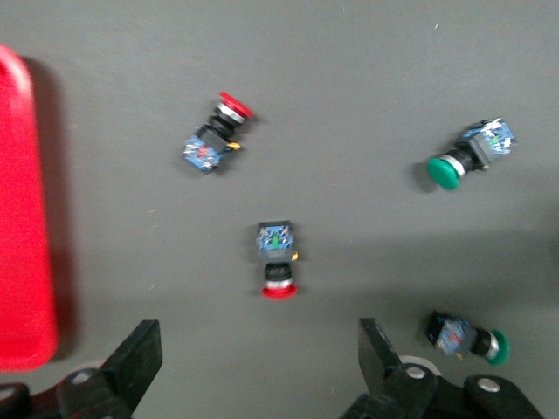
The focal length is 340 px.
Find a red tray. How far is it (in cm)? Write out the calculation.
Location: (28, 322)
Edges: (28, 72), (28, 369)
Apparent size = 369 − 72 = 297 px
Real size ≈ 31.0 cm
Distance = focal length × real size ÷ apparent size = 340 × 31.0 ÷ 297 = 35.5 cm
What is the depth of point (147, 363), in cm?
13.5
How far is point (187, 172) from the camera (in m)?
0.357
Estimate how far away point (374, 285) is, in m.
0.384
